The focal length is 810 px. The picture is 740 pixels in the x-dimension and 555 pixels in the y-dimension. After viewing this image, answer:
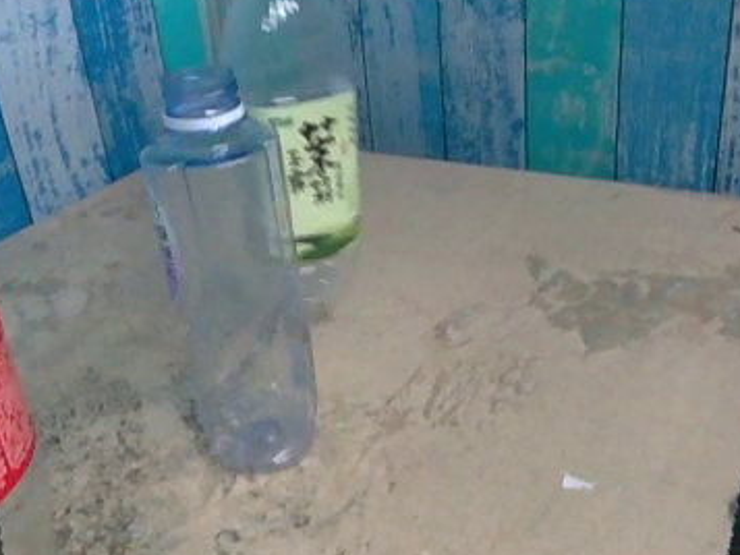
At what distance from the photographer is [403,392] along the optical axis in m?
0.425

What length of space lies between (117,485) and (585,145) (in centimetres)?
49.8

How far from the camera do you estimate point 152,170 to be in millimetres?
310

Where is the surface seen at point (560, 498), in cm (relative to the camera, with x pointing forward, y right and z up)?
(35.3, 8.2, -9.4)

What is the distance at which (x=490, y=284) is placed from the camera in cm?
51.8

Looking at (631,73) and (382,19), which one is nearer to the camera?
(631,73)

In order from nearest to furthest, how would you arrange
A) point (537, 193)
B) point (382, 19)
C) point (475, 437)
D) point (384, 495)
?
point (384, 495) < point (475, 437) < point (537, 193) < point (382, 19)

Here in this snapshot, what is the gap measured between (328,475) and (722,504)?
6.65 inches

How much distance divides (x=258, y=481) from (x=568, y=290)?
0.233 meters

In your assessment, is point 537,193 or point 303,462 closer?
point 303,462

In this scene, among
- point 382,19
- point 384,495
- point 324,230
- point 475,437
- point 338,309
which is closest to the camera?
point 384,495

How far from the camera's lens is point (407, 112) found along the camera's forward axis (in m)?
0.780

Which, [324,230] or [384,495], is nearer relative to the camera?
[384,495]

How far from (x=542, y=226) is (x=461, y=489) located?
0.273 meters

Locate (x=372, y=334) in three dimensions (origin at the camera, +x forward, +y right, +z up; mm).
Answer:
(475, 1, -33)

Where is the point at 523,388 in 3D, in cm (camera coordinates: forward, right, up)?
(42.2, 7.9, -5.7)

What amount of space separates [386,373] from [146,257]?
0.762ft

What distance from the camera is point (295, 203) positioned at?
1.350 ft

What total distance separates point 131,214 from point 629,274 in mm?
388

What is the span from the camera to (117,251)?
0.597m

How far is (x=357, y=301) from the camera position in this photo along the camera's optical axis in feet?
1.673

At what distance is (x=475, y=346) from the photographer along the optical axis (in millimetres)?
457

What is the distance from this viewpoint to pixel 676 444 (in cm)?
37.7
